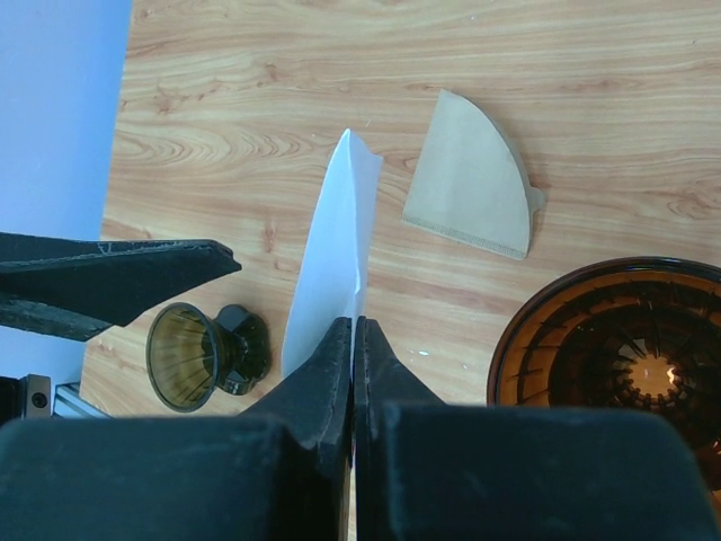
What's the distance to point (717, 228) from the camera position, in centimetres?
Point (717, 228) has a depth from the camera of 31.7 centimetres.
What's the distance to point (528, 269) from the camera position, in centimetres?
Point (528, 269) has a depth from the camera of 37.8 centimetres.
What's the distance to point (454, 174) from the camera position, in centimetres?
Point (454, 174) has a depth from the camera of 40.1 centimetres.
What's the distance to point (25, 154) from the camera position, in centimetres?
Point (25, 154) has a depth from the camera of 63.0 centimetres.
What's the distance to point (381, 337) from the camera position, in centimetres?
Point (381, 337) has a depth from the camera of 12.0 centimetres.
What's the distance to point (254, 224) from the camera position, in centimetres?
Point (254, 224) has a depth from the camera of 53.1 centimetres.
